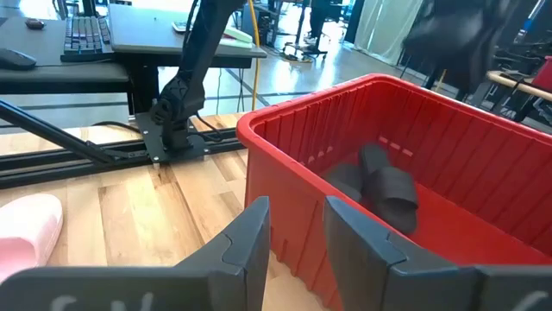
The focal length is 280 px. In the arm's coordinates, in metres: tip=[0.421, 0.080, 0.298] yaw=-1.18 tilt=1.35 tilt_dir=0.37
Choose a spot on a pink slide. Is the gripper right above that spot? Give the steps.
Pink slide: pixel (31, 218)
Where the gripper would land: below the picture
Error right in the picture ~ -0.315 m
Error up in the picture ~ 0.182 m
Picture right, in the arm's axes = (cos(yaw), sin(yaw)) = (cos(-1.18), sin(-1.18)) = (0.381, -0.925)
Picture up, in the arm's axes = (-sin(yaw), cos(yaw)) = (0.925, 0.381)
Move = error right * picture right + error up * picture up = -0.315 * (0.381, -0.925) + 0.182 * (0.925, 0.381) = (0.048, 0.361) m
New position = tip + move = (0.421, 0.080) + (0.048, 0.361) = (0.469, 0.441) m
Length of the move = sqrt(0.048**2 + 0.361**2) = 0.364 m
Lined up (within 0.02 m)? 0.364 >= 0.02, so no
